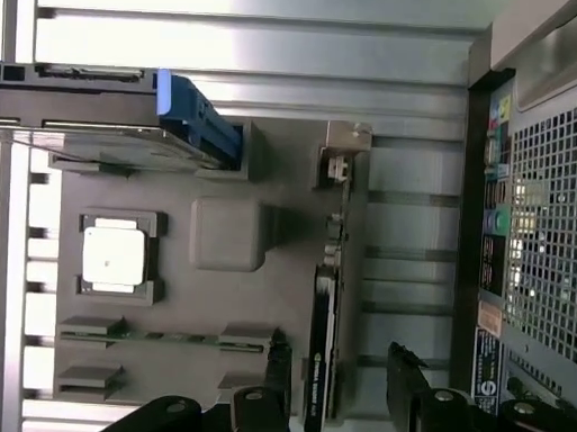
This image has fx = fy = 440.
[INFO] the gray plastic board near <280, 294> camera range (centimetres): 31.6
